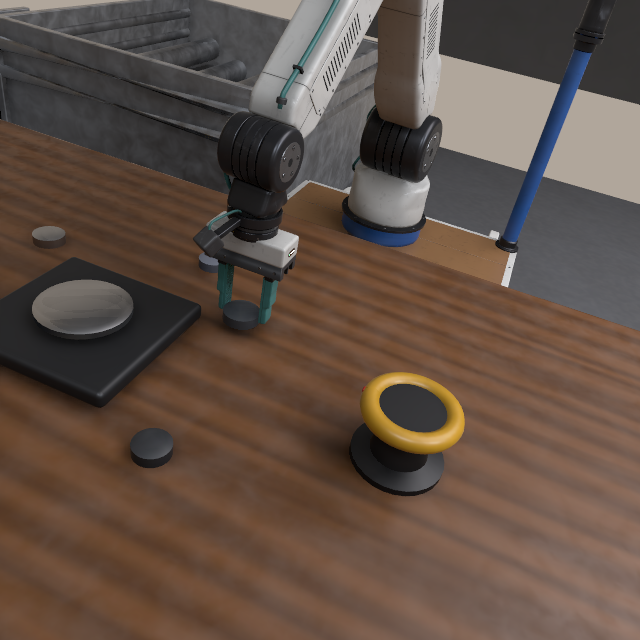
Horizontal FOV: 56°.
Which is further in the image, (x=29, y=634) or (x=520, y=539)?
(x=520, y=539)

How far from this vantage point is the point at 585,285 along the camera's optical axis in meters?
3.06

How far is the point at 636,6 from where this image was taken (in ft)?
21.74

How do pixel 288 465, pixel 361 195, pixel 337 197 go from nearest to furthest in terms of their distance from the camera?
pixel 288 465, pixel 361 195, pixel 337 197

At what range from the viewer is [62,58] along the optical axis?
67.68 inches

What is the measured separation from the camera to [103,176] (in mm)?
1160

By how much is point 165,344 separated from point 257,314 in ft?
0.44

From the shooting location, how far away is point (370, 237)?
121.4 cm

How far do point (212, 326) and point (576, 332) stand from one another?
589 millimetres

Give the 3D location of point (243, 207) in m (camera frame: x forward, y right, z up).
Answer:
(0.722, -0.092, 0.136)

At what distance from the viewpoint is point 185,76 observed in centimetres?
161.5

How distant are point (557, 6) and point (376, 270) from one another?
7333 mm

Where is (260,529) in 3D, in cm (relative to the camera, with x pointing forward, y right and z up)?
(58.4, -5.8, -20.5)

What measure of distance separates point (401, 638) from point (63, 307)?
1.759ft

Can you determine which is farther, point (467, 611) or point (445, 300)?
point (445, 300)

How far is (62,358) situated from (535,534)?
1.847 feet

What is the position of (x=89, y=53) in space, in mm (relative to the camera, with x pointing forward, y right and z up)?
(1689, -652, 754)

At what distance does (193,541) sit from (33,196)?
75.3 centimetres

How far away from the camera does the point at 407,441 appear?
1.965ft

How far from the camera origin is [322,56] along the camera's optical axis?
68.3 centimetres

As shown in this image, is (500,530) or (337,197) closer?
(500,530)

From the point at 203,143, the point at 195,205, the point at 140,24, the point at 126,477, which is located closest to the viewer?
the point at 126,477

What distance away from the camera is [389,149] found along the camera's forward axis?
1.13 metres
